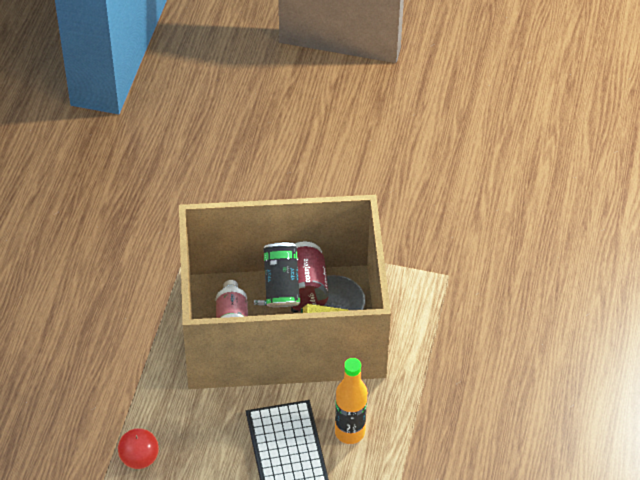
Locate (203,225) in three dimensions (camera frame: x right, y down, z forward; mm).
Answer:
(-238, -30, 3589)

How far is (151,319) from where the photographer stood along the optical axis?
14.998ft

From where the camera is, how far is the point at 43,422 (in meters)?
4.371

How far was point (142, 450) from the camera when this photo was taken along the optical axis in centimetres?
336.9

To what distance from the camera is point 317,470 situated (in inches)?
133.93

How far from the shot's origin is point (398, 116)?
197.87 inches

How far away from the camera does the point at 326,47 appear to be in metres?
5.169

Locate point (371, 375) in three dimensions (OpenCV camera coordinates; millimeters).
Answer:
(104, 273, 3547)

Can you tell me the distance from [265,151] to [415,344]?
1.449 metres

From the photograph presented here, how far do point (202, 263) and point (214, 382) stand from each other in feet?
0.946

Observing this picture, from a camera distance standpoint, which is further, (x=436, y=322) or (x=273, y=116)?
(x=273, y=116)

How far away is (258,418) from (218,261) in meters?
0.382

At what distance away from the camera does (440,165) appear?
16.114 ft

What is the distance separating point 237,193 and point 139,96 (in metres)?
0.466

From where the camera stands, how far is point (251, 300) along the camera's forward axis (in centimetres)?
367.3

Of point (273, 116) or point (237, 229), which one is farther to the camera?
point (273, 116)

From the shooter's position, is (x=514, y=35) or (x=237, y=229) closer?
(x=237, y=229)
